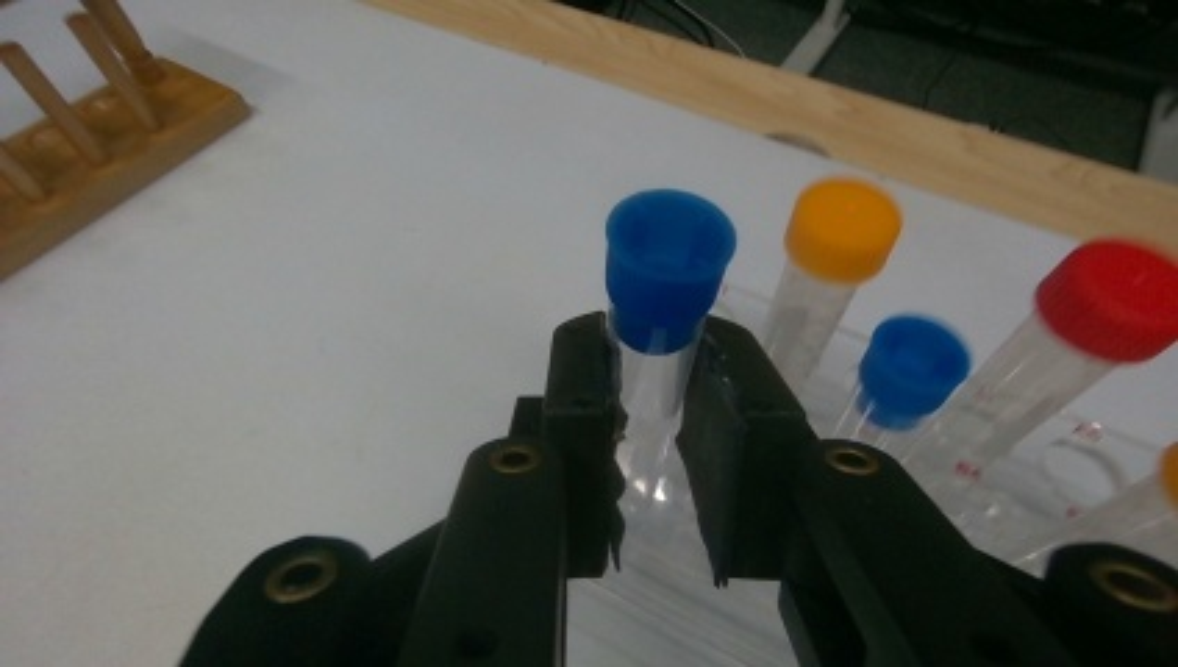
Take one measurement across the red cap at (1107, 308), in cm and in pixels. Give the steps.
Actual size ~ 2.1 cm
Opposite edges: (1107, 240), (1107, 359)
Apparent size = 359 - 240 = 119 px
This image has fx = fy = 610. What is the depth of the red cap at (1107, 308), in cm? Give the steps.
Distance = focal length * actual size / apparent size = 610 * 2.1 / 119 = 10.8 cm
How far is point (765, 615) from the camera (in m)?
0.18
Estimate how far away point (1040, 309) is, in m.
0.11
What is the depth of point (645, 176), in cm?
30.3
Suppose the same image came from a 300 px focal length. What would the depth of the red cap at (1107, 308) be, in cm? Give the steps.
Distance = focal length * actual size / apparent size = 300 * 2.1 / 119 = 5.3 cm
